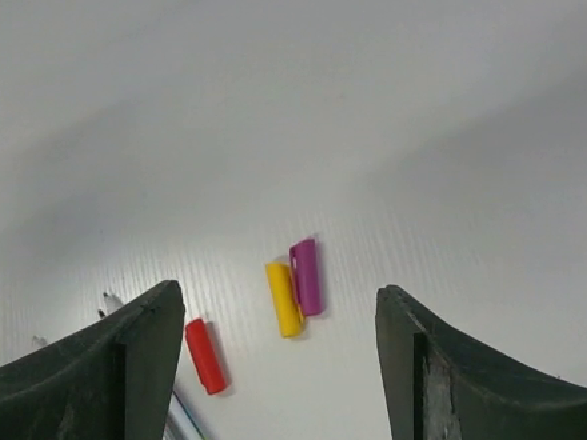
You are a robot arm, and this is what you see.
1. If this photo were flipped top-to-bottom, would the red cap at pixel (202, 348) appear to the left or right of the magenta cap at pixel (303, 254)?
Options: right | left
left
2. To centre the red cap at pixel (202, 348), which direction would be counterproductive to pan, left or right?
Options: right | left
right
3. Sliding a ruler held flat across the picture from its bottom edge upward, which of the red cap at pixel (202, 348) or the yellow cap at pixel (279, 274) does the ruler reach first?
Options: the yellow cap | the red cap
the red cap
